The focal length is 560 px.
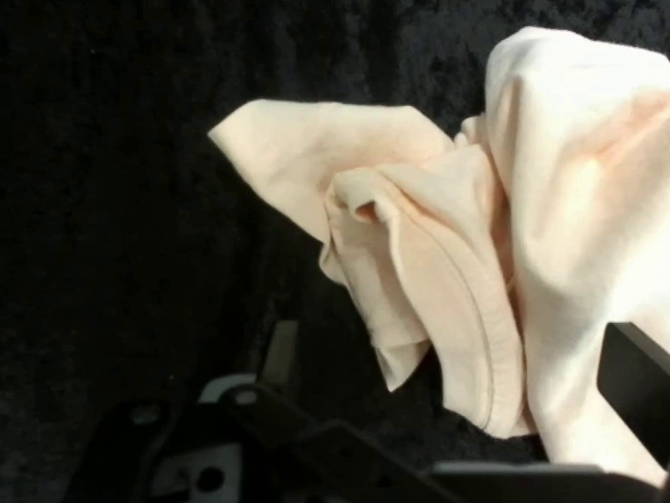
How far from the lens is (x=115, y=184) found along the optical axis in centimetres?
19.2

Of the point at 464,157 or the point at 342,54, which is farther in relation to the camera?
the point at 342,54

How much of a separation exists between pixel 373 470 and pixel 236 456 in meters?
0.037

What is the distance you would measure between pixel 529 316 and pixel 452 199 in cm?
4.4

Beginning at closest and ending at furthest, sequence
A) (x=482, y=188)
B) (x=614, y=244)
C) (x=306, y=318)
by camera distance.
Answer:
(x=614, y=244), (x=482, y=188), (x=306, y=318)

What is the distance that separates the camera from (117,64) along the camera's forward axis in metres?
0.195

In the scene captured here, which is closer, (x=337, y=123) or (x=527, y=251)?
(x=527, y=251)

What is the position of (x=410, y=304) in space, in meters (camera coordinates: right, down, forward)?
(0.023, 0.016, 0.172)

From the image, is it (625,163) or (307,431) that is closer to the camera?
(307,431)

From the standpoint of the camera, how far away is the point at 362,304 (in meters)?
0.199

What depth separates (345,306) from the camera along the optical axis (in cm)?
21.2

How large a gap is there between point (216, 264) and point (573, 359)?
4.82 inches

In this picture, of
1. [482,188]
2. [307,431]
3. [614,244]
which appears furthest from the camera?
[482,188]

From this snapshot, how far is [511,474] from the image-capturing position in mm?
94

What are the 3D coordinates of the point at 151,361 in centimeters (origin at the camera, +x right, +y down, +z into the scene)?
(-6.2, 3.7, 19.0)

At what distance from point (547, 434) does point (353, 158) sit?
11.8 centimetres

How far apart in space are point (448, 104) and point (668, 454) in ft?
0.504

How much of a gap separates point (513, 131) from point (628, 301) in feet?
0.209

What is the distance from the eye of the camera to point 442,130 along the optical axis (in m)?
0.231

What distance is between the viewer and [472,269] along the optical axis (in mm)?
171

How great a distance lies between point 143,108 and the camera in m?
0.196

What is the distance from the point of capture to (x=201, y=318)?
0.196 metres

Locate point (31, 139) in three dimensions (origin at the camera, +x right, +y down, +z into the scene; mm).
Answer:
(-98, -36, 186)
